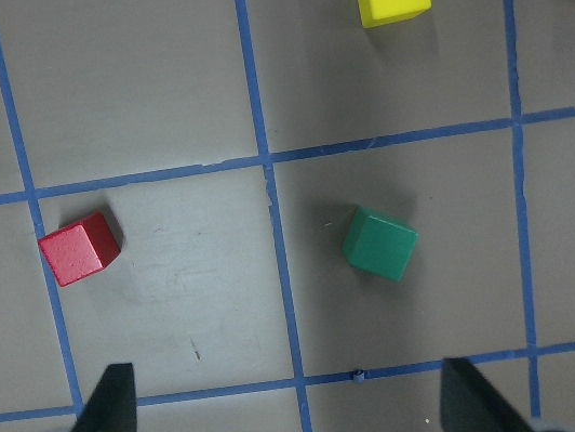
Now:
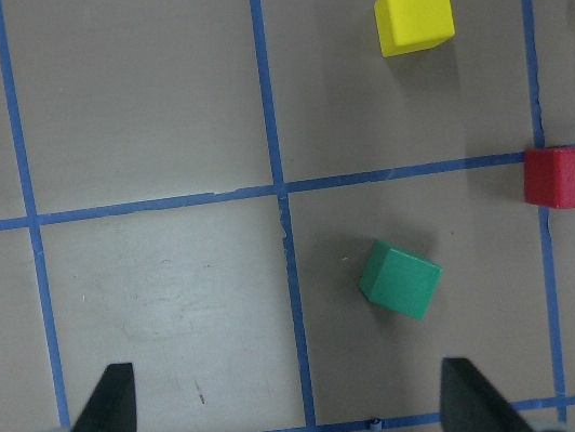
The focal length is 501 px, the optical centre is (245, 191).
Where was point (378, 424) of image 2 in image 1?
[361, 375]
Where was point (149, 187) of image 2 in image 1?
[140, 161]
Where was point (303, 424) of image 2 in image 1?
[291, 376]
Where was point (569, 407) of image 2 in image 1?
[539, 357]
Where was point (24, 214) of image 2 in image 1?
[22, 189]
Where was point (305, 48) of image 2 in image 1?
[287, 20]
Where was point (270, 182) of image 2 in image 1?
[255, 153]
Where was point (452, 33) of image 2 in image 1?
[428, 5]
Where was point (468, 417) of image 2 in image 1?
on the gripper
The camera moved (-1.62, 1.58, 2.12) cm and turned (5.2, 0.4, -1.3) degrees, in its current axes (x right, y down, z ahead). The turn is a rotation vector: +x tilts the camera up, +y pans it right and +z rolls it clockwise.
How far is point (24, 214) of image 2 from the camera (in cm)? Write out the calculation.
Same point in image 1: (22, 189)
Lens distortion: small
Without the rotation = (22, 189) rotated by (-5.2, -0.4, 1.3) degrees = (17, 229)
Parallax in y = 229 − 214 = 15 px
Pixels from centre = 229 − 191 = 38 px
Depth = (focal length × move down − pixels from centre × move ahead) ÷ parallax = (501 × 1.58 − 38 × 2.12) ÷ 15 = (791.58 − 80.56) ÷ 15 = 711.02 ÷ 15 = 47.4 cm
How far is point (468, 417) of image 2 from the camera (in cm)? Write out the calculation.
Same point in image 1: it moves with the camera, so can't triangulate
Depth ≈ 12.6 cm
